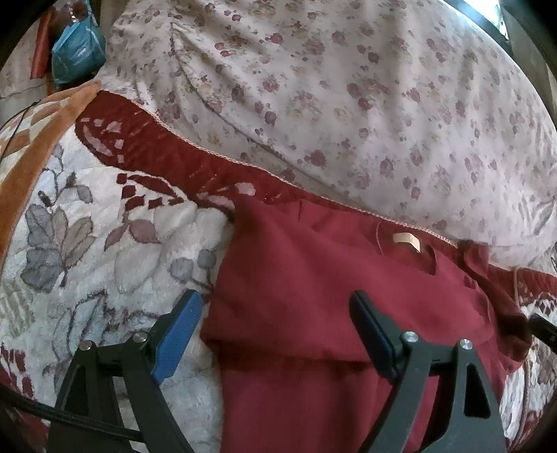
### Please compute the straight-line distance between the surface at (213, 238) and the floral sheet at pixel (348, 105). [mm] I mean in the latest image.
277 mm

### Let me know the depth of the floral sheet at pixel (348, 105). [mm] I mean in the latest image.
I'd estimate 274 mm.

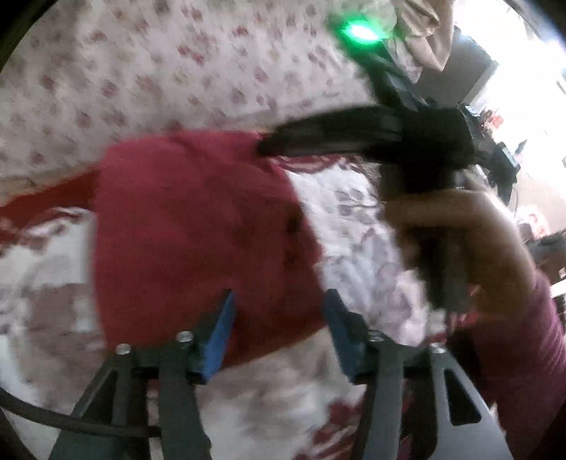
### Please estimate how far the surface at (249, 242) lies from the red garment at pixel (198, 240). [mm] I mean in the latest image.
approx 43 mm

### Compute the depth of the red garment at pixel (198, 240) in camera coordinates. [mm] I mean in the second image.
About 171 mm.

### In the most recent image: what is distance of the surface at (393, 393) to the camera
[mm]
47 mm, roughly.

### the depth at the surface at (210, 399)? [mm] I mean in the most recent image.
It's roughly 129 mm from the lens.

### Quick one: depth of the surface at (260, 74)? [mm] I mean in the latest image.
300 mm.

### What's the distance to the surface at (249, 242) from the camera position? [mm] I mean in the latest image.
About 184 mm from the camera.

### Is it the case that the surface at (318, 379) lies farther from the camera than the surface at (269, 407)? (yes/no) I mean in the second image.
yes

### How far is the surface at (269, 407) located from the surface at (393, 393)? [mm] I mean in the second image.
About 135 mm, straight-line.

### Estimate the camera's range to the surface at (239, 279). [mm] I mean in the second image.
Depth: 169 mm.

